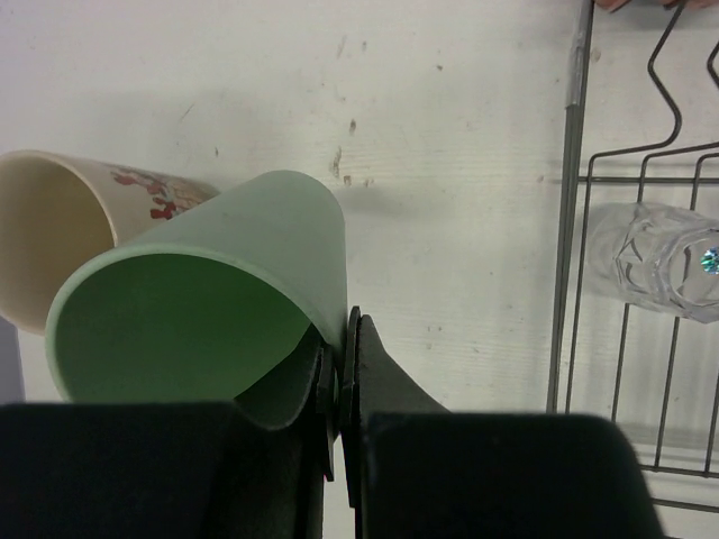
the spot at (23, 368) camera range	401 millimetres
the spot at (504, 30) to the spot at (23, 368) straight line	492 millimetres
camera range to the spot at (447, 44)	290 millimetres
range the spot at (447, 44) to the spot at (674, 336)	250 millimetres
the spot at (411, 209) camera distance	313 millimetres
